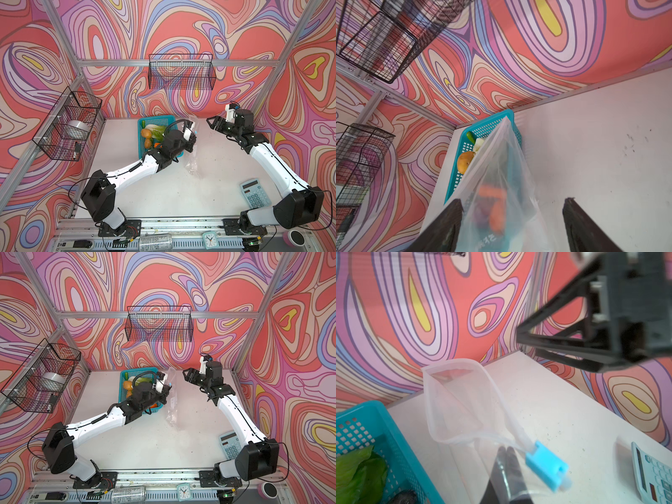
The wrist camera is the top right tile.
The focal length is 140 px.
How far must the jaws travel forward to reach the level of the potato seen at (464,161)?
Approx. 30.8 cm
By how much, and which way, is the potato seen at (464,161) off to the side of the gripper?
Left: 15.3 cm
